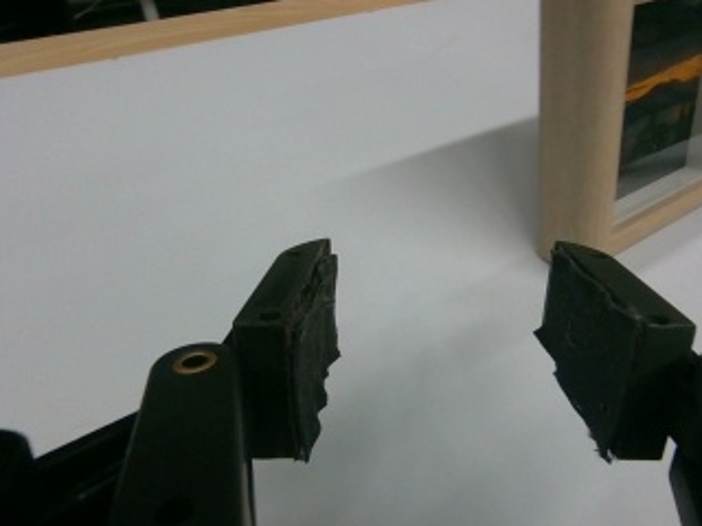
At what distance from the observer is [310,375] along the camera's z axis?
0.085m

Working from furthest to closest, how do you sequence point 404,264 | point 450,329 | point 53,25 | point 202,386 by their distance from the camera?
point 53,25 → point 404,264 → point 450,329 → point 202,386

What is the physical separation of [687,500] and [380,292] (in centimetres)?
15.0

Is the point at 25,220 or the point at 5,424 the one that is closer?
the point at 5,424

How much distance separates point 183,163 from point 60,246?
0.240 ft

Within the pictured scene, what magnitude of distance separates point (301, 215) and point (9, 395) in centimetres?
13.4

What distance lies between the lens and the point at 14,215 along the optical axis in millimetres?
240

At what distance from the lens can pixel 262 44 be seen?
0.355 m

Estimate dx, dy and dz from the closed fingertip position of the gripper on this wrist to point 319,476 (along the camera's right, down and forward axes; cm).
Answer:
(-3.1, 6.4, 4.8)

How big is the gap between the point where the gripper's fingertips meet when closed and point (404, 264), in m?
0.108

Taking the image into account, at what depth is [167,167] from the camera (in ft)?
0.866

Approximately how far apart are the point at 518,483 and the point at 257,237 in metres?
0.152

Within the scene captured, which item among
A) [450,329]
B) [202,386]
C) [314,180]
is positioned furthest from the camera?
[314,180]

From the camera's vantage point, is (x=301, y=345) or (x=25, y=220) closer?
(x=301, y=345)

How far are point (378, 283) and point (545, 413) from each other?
86 mm

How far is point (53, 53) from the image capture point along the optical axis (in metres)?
0.380

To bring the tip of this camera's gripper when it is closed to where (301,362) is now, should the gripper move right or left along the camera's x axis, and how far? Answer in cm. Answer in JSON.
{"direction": "left", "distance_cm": 2.9}

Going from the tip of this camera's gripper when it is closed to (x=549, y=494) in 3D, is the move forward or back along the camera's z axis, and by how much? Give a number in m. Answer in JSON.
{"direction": "forward", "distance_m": 0.042}

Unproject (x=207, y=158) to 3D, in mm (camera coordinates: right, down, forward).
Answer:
(-78, -57, 269)

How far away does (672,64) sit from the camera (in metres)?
0.196

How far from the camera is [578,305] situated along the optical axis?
0.089 metres

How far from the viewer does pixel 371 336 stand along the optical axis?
0.640 ft

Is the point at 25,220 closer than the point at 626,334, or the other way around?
the point at 626,334

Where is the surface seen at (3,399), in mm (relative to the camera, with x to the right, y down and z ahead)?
(-123, 49, 181)

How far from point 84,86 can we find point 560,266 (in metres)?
0.323

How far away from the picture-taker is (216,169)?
0.263m

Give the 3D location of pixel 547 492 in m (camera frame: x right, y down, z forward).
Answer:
(0.066, 0.078, 0.154)
